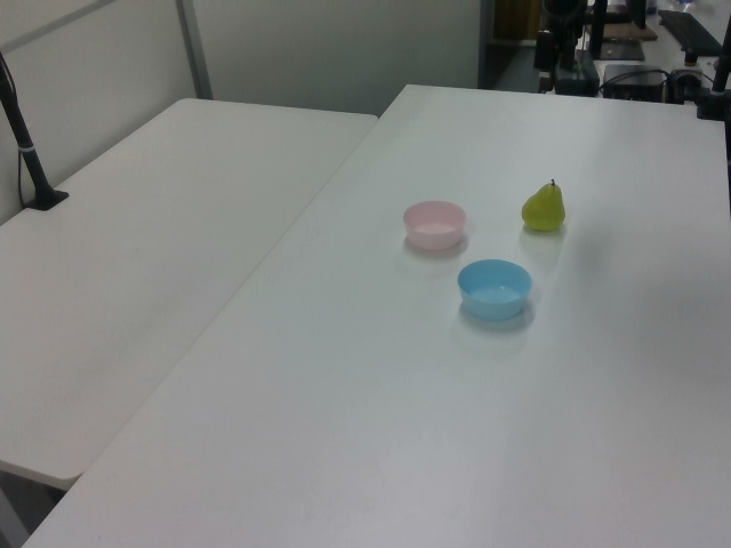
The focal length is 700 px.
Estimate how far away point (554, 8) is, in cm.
106.6
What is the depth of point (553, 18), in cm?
107.7
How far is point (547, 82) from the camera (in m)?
1.124
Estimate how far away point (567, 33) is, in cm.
109.6
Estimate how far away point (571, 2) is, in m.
1.056
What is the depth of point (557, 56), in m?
1.104
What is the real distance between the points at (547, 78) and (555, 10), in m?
0.103
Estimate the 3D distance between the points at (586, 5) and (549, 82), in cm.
12.5
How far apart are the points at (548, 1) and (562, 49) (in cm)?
7.8
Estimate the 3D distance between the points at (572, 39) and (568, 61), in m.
0.048
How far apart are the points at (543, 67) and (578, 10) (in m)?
0.096
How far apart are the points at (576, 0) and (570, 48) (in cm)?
12.6
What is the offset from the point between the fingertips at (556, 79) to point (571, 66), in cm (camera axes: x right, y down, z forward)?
3.0, -2.7, 1.8
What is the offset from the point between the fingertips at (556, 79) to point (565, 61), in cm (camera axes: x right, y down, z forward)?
2.0, -3.6, 1.8
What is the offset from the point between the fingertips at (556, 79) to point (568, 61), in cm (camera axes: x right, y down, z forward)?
2.4, -3.5, 1.5
